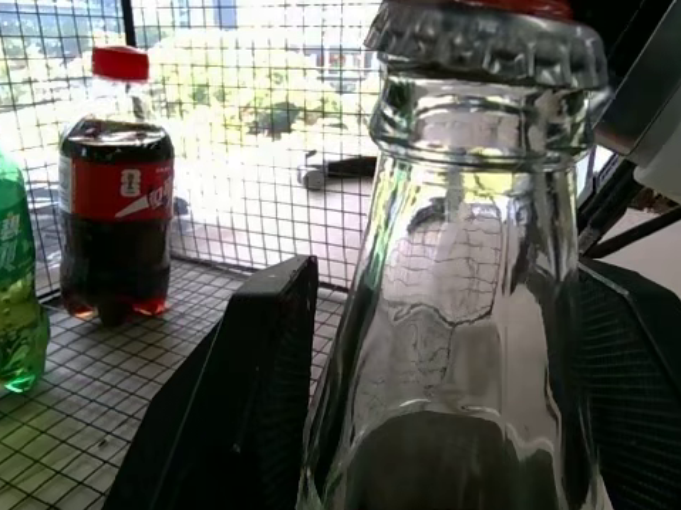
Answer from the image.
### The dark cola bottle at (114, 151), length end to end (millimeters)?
151 millimetres.

